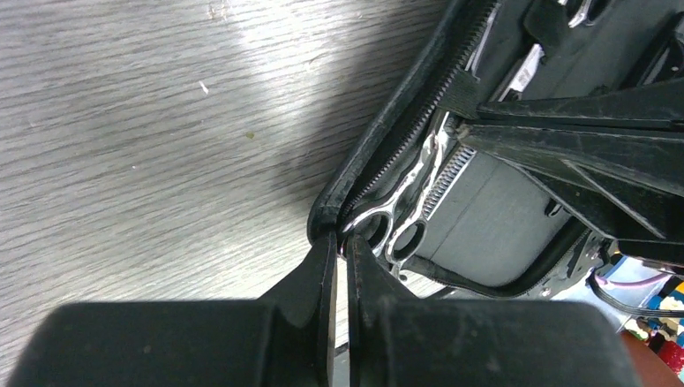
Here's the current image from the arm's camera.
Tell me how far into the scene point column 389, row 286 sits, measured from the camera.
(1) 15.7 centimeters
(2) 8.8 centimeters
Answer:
2
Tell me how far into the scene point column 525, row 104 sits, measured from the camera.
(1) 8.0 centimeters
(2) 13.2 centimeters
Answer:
2
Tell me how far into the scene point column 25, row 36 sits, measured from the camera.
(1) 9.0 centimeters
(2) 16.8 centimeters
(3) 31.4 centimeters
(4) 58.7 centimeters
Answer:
1
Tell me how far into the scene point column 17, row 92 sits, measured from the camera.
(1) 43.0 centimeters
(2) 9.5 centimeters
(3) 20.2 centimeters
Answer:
2
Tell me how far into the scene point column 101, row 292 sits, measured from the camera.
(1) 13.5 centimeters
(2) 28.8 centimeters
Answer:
1
